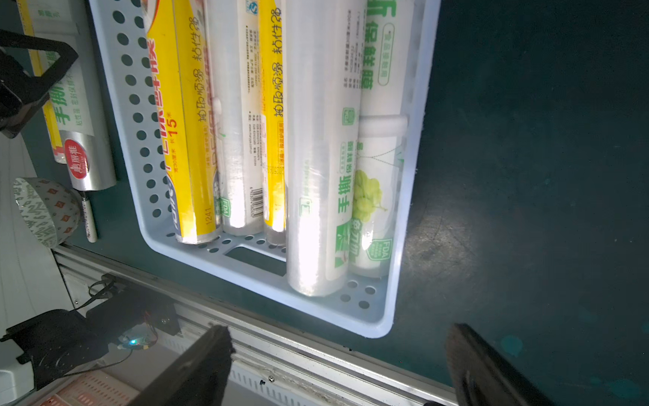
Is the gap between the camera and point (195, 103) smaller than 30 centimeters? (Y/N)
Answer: Y.
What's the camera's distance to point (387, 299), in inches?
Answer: 6.2 inches.
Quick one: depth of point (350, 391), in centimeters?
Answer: 32.1 centimeters.
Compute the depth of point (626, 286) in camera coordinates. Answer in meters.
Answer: 0.172 meters.
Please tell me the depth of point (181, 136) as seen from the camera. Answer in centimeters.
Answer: 20.0 centimeters.
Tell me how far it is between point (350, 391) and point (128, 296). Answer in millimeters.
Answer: 399 millimeters.
